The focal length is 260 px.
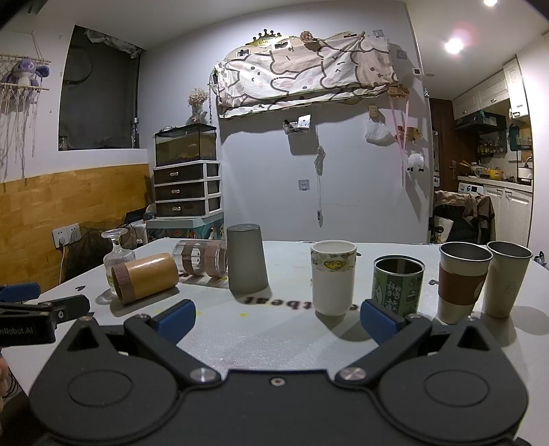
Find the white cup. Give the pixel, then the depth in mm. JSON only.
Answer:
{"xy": [333, 278], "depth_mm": 326}

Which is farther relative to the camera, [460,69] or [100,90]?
[460,69]

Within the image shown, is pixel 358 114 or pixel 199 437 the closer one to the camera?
pixel 199 437

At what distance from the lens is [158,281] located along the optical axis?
1.380 feet

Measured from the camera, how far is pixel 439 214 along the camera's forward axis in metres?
1.178

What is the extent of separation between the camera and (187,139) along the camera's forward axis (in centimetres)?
118.6

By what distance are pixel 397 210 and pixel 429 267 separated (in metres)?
0.770

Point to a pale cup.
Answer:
[506,278]

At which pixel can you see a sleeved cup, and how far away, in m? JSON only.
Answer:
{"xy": [462, 281], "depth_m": 0.261}

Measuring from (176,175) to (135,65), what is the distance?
3.438ft

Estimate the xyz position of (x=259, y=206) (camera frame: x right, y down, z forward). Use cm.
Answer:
(-11.1, -17.4, 137.1)

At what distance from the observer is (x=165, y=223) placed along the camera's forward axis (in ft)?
3.934

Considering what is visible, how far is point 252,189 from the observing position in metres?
1.358

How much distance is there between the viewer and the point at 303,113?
117.7cm

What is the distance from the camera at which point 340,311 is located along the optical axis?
0.346m

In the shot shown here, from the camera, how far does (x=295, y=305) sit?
1.287 feet

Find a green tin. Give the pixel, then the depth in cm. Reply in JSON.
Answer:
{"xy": [398, 286], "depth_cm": 28.9}

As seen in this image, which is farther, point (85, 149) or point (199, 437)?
point (85, 149)

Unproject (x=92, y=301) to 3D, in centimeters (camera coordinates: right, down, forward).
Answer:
(-37.1, 12.6, 39.5)

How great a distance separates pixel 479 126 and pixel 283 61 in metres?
2.489

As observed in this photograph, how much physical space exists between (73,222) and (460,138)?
12.959 ft
